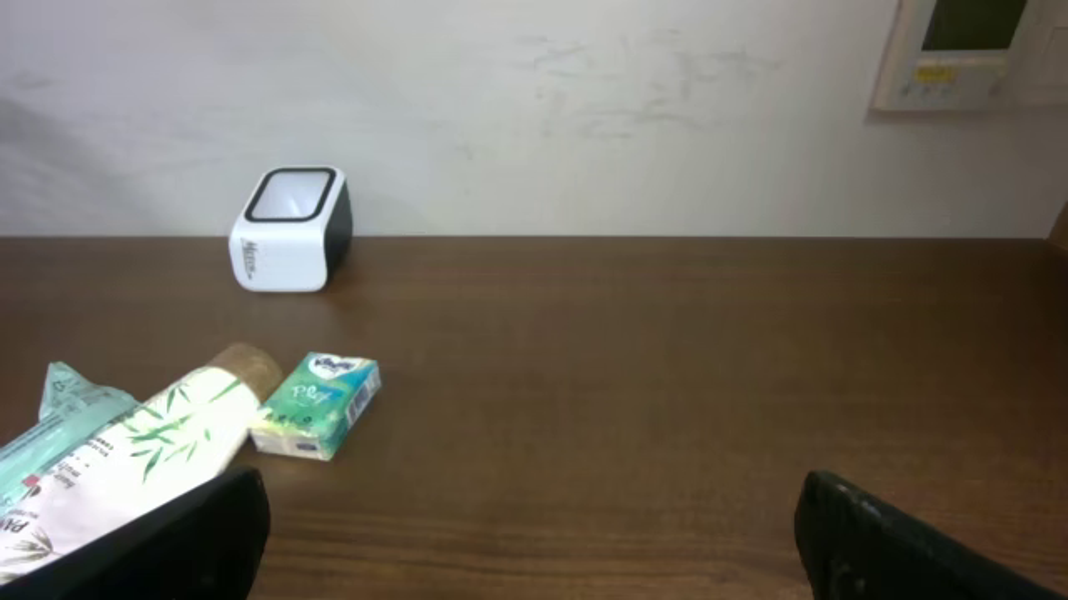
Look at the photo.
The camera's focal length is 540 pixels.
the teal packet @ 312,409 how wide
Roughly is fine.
Approx. 5 cm.
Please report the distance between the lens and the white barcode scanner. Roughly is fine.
Approx. 49 cm.
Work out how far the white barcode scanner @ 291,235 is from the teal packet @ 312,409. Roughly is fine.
Approx. 22 cm.
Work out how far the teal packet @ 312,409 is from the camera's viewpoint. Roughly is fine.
Approx. 33 cm.
